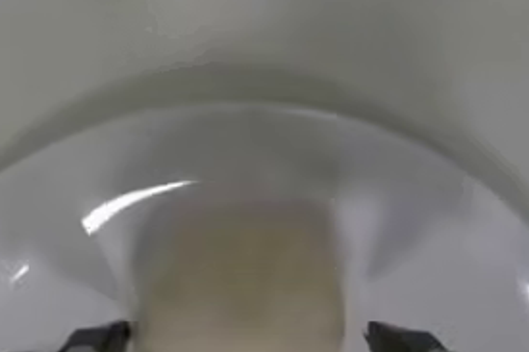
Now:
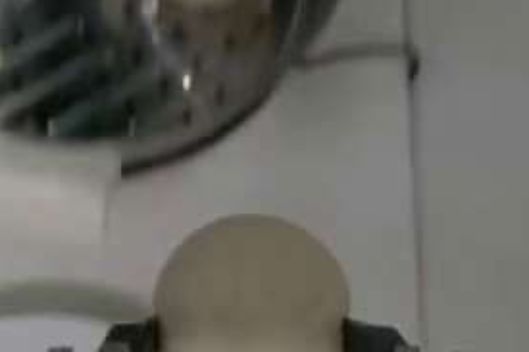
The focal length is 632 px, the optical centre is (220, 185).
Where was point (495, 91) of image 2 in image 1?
out of view
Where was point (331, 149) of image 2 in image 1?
out of view
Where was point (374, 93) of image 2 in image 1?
out of view
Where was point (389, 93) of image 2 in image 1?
out of view
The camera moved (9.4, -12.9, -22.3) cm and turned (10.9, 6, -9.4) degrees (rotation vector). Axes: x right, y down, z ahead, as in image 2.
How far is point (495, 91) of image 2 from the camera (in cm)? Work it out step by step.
Match in image 1: out of view, so can't triangulate
Depth ≈ 48.9 cm
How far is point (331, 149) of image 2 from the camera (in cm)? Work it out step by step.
Match in image 1: out of view, so can't triangulate
Depth ≈ 56.8 cm
